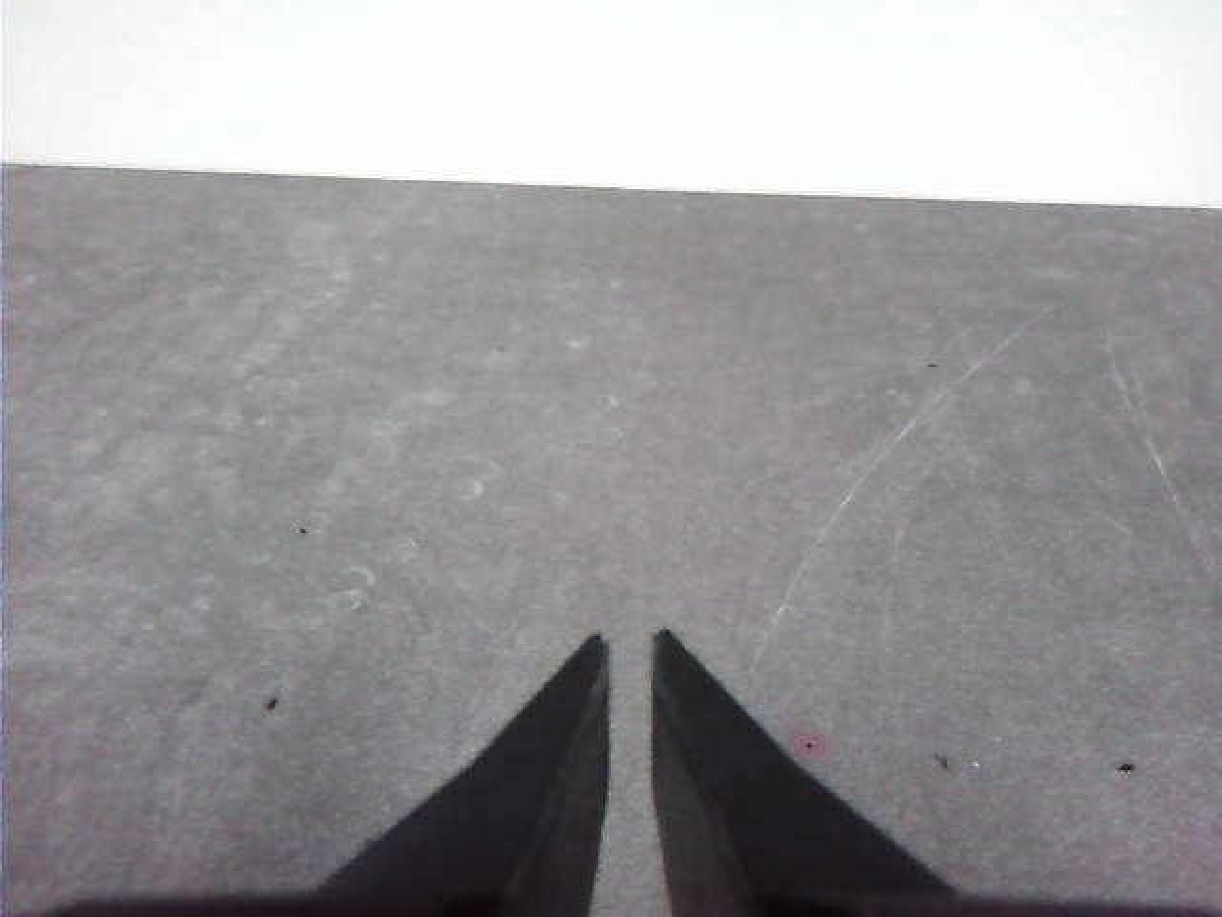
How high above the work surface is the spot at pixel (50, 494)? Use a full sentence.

Measured up from the work surface, the spot at pixel (50, 494) is at 0.0 cm.

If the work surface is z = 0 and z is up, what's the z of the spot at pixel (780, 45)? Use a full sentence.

Relative to the work surface, the height of the spot at pixel (780, 45) is 11.0 cm.

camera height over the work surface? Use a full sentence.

The camera is 20.8 cm above the work surface.

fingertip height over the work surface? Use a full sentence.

The tool tip's height over the work surface is 11.5 cm.

